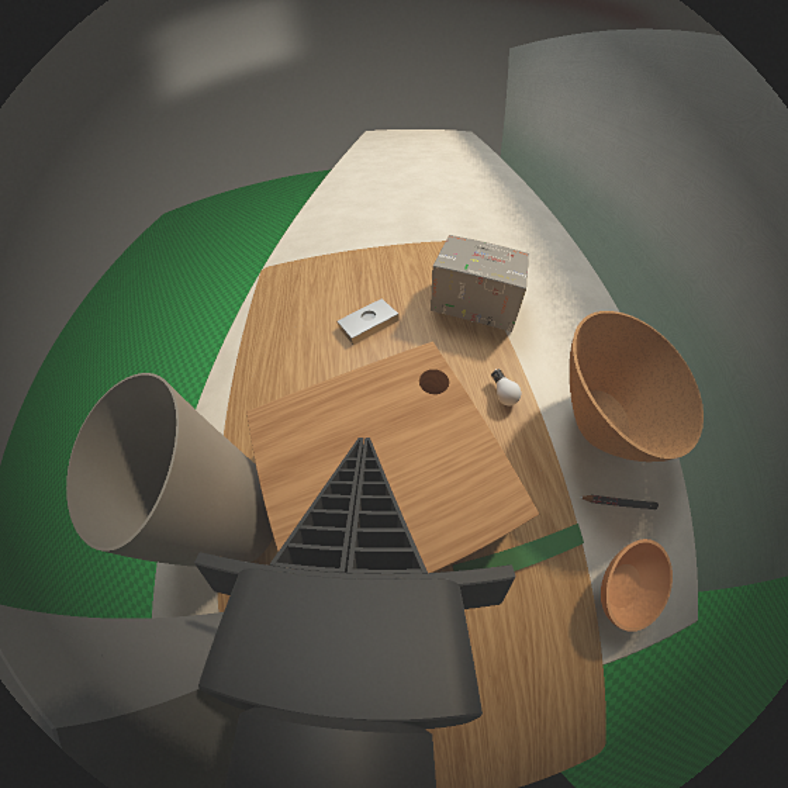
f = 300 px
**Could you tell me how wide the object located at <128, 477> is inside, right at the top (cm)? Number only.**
11

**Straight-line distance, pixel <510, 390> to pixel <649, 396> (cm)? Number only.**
17

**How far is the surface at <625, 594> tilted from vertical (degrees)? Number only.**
90

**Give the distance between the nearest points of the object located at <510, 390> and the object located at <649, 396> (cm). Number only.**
5

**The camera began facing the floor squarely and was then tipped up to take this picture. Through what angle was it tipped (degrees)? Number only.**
32

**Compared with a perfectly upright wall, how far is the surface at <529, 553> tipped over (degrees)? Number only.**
90

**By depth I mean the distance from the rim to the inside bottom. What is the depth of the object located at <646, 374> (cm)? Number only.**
8

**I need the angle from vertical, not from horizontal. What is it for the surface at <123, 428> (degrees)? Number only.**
0

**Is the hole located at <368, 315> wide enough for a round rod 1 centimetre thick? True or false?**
true

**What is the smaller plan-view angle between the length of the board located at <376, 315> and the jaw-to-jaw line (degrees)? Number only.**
35

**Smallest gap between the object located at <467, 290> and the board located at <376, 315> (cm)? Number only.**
4

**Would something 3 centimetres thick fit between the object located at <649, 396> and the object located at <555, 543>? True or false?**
true

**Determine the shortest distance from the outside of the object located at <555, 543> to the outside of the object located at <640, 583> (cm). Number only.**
3

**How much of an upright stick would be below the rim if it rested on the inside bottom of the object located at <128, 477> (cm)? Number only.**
14

